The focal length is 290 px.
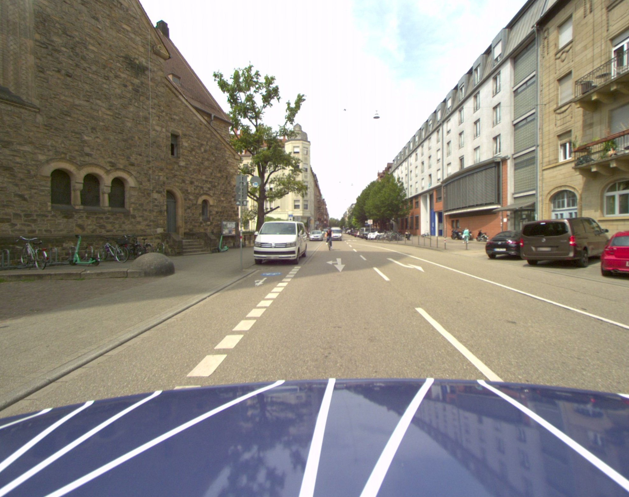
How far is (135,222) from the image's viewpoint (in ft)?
47.5

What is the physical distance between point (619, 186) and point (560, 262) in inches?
330

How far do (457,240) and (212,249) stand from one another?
26.0m

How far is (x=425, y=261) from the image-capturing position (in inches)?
578

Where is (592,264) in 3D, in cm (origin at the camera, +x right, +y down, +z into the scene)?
(1188, 69, 1162)

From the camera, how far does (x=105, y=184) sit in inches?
524

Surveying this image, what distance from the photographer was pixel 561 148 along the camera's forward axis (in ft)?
57.4

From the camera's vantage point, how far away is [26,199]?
1116cm

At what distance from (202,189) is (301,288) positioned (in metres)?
13.7

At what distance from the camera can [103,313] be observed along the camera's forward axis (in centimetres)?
611

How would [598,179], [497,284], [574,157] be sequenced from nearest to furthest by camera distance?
[497,284], [598,179], [574,157]

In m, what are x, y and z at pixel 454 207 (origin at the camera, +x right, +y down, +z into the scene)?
(16.18, -4.76, 32.14)

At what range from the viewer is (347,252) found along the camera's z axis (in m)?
21.0

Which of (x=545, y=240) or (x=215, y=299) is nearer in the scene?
(x=215, y=299)

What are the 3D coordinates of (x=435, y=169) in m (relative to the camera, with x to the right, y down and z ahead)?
(17.61, -11.41, 40.06)

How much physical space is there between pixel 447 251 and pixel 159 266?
1800 centimetres

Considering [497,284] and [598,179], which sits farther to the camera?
[598,179]

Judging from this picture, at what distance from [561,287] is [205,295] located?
9.84m

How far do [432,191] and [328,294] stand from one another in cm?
4089

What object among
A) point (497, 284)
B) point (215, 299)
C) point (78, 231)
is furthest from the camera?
point (78, 231)

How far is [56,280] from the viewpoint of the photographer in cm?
843

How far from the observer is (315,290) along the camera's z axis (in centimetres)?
799

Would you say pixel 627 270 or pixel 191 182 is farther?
pixel 191 182
